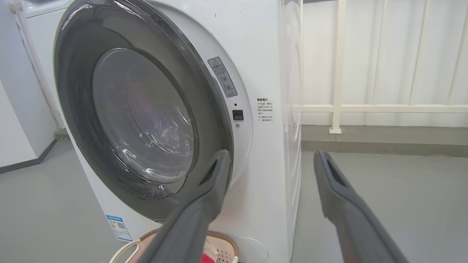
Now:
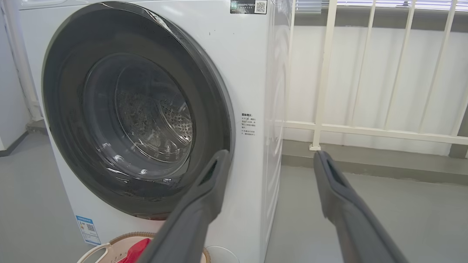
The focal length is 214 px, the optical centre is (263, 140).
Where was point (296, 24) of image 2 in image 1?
[305, 1]
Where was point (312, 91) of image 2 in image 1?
[328, 72]
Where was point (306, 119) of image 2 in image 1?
[323, 101]
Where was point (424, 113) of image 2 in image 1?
[452, 83]
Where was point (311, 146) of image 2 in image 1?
[331, 130]
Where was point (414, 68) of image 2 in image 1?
[438, 34]
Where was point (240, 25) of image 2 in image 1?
[247, 1]
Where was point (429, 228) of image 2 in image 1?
[466, 206]
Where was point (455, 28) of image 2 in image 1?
out of view
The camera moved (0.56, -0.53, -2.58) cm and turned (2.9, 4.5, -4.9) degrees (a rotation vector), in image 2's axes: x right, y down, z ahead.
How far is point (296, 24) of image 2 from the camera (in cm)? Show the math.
Match in image 1: (305, 1)
Lens distortion: small
Corrected for the turn = (305, 1) rotated by (-2.9, -4.5, 4.9) degrees = (298, 21)
Parallax in y = 21 − 24 = -3 px, too small to triangulate
Depth by eye ≈ 121.0 cm
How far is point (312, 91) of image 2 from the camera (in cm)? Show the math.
Match in image 1: (328, 72)
Lens distortion: small
Corrected for the turn = (328, 72) rotated by (-2.9, -4.5, 4.9) degrees = (314, 90)
Parallax in x = 314 − 312 = 2 px, too small to triangulate
Depth by eye ≈ 132.1 cm
